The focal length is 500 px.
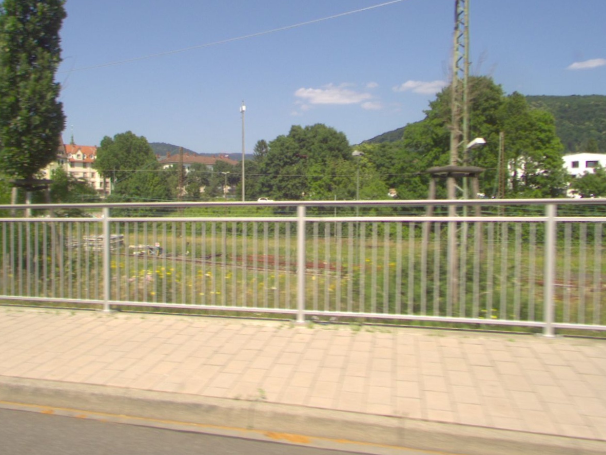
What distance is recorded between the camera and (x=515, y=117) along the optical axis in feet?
254

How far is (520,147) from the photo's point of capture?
75.9m

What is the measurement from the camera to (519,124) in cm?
7654

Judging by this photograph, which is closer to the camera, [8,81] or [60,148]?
[8,81]

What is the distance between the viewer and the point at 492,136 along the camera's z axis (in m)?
79.8

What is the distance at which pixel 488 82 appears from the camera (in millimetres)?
6919

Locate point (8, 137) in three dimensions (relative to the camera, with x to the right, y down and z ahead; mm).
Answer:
(-4910, -1445, 7934)

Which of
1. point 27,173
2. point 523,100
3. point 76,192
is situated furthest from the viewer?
point 523,100

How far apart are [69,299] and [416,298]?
16.3 ft

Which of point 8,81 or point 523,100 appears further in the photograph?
point 523,100

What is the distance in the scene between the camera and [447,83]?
22.5 feet

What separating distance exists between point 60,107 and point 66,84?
0.60 meters

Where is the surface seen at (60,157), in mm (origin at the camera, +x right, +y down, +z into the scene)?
(-4324, -1205, 8581)

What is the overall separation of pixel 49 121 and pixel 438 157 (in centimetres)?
7709

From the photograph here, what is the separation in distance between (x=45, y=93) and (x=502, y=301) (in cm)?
756

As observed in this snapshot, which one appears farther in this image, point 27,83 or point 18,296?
point 27,83

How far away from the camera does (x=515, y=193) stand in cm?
7832

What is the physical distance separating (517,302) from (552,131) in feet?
267

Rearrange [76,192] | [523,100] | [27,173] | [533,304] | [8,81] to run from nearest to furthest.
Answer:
1. [533,304]
2. [8,81]
3. [27,173]
4. [76,192]
5. [523,100]

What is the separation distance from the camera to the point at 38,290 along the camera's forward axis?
629cm

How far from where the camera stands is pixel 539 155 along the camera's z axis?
76476 mm

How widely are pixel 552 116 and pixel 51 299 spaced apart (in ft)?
276

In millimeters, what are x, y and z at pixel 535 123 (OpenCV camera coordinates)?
(33944, -14860, 77186)
